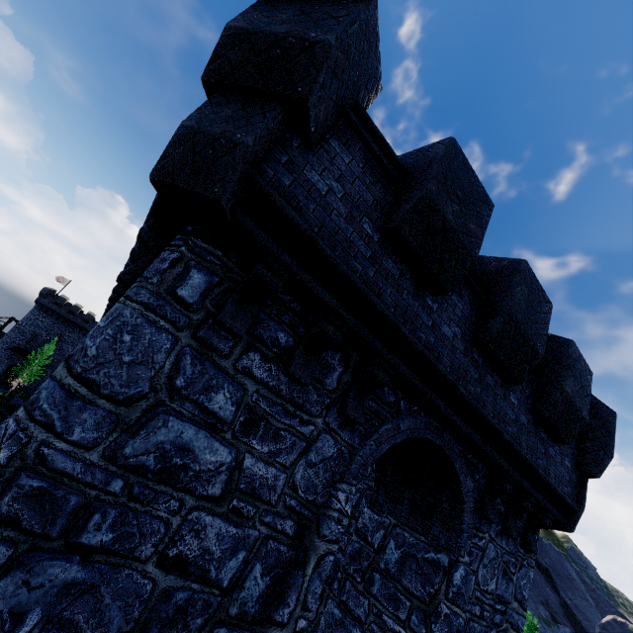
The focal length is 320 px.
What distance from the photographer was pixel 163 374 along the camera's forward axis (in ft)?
9.86

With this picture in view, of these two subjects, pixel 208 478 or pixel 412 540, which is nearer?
pixel 208 478

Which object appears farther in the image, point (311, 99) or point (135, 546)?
point (311, 99)

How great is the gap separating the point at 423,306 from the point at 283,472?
9.55ft

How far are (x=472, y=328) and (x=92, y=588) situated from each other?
560 cm

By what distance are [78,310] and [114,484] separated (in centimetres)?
7040

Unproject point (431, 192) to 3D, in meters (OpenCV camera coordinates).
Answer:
(1.47, -1.58, 4.04)

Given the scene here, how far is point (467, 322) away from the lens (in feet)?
17.2

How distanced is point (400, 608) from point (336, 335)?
17.1 ft

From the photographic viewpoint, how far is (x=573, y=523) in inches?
281

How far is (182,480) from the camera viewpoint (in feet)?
9.94

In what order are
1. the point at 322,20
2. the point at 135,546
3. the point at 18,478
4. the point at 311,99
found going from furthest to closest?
the point at 322,20 → the point at 311,99 → the point at 135,546 → the point at 18,478

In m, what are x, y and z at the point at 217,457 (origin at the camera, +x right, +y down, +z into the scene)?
(-1.01, 1.44, 3.23)

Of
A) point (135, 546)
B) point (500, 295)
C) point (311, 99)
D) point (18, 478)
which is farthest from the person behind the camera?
point (500, 295)

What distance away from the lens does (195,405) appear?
315 cm

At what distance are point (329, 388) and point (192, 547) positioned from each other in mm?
2162

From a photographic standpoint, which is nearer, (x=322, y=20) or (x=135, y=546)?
(x=135, y=546)

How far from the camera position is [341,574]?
257 inches

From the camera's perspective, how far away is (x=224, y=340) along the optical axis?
3363 millimetres

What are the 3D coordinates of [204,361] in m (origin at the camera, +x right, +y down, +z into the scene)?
(-1.15, 0.46, 3.23)

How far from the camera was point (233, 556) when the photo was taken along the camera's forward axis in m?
3.25

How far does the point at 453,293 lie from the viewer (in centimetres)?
507

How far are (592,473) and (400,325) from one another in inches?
282
